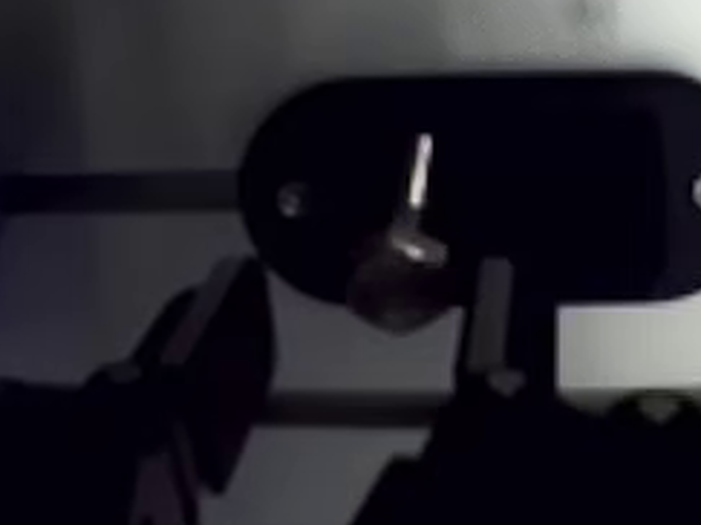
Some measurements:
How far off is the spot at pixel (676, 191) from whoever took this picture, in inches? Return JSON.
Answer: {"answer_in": 7.9}
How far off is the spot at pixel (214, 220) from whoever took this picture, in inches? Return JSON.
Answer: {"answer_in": 9.3}
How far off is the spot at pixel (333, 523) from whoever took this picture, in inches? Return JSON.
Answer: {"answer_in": 10.0}
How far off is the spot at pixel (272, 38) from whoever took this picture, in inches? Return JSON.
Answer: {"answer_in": 8.7}
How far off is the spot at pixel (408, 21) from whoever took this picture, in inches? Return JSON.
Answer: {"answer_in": 8.4}
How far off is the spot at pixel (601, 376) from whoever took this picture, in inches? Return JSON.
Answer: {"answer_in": 9.0}
